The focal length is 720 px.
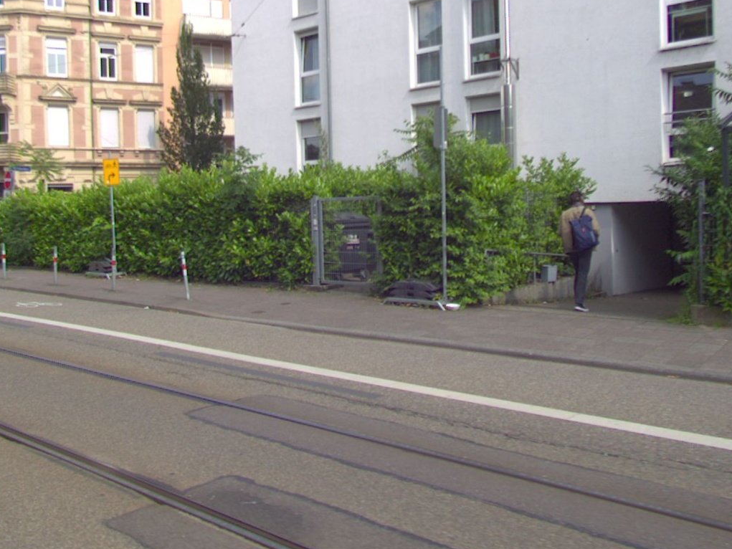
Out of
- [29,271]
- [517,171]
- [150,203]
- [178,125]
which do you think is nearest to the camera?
[517,171]

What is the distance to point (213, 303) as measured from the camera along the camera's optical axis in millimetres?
13099

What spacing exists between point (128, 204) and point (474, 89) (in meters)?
8.99

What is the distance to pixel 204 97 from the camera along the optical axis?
3553cm

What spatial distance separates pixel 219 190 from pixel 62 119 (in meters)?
25.3

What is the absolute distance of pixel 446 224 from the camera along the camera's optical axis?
1143 cm

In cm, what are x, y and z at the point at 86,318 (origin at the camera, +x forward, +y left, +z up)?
(1130, 449, -69)

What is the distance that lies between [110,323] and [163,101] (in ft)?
103

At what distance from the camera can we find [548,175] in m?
14.7

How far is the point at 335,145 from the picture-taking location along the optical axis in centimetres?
2061

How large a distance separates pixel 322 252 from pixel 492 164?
3689 millimetres

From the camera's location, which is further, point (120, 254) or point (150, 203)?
point (120, 254)

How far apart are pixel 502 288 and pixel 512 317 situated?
1.44 meters

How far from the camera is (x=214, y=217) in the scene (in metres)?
15.5

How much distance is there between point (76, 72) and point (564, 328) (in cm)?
3420

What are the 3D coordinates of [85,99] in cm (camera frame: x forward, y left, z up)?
(3694, 1508, 913)

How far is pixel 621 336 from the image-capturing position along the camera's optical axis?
9052 mm

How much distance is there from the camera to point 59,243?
763 inches

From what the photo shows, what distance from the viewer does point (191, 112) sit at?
34.3 metres

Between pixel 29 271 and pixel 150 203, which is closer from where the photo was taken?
pixel 150 203

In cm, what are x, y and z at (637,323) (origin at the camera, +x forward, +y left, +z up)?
(993, -361, -62)

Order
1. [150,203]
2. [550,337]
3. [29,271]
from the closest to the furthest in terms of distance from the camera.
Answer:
1. [550,337]
2. [150,203]
3. [29,271]

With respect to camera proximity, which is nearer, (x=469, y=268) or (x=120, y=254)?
(x=469, y=268)
